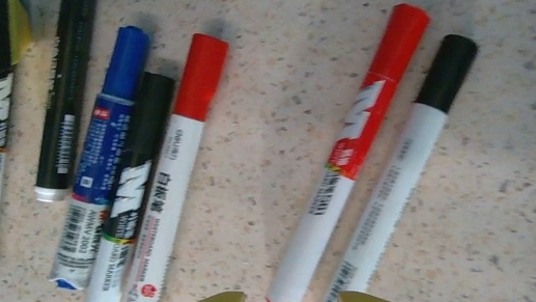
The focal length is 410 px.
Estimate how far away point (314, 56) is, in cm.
18.8
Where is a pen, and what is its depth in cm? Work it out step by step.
Pixel: (456, 52)
Edge pixels: (377, 185), (407, 199)
Size in pixels = √((407 − 377)² + (199 − 185)²) = 33 px
Real size ≈ 1.4 cm
Distance from the camera = focal length × real size / size in pixels = 410 × 1.4 / 33 = 17.4 cm
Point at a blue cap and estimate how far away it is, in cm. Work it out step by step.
Pixel: (130, 53)
Edge pixels: (117, 96), (137, 28)
Size in pixels = √((137 − 117)² + (96 − 28)²) = 71 px
Real size ≈ 3.3 cm
Distance from the camera = focal length × real size / size in pixels = 410 × 3.3 / 71 = 19.1 cm
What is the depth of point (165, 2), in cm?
20.2
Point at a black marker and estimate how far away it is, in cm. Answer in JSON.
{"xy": [74, 21], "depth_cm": 19.8}
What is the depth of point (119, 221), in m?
0.191
